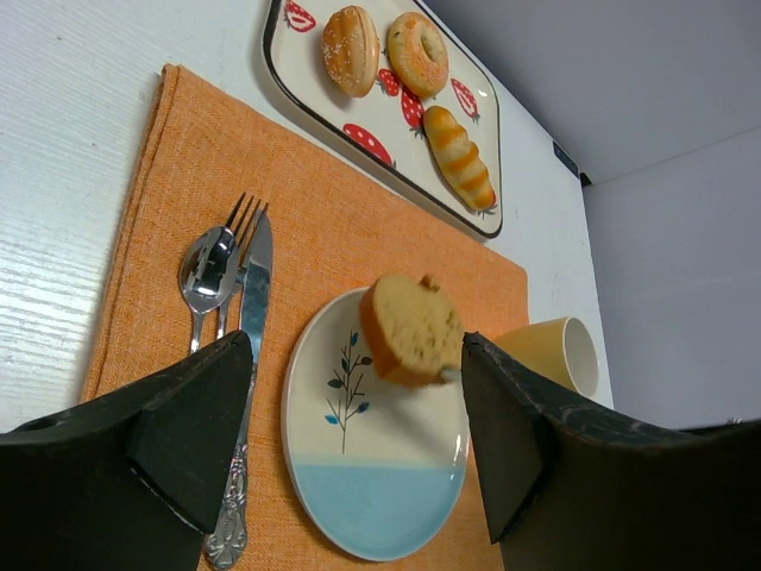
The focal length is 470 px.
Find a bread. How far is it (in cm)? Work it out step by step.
Position in the image: (410, 327)
Edges: (412, 277), (412, 387)
Span in the image = 387 - 277 = 110 px
Physical span ≈ 8.4 cm
Depth = focal length × physical span / span in the image = 470 × 8.4 / 110 = 35.9 cm
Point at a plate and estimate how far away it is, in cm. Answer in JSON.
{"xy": [381, 475], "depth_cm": 35.7}
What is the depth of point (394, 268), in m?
0.43
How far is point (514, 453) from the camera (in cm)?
9.3
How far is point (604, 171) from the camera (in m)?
0.93
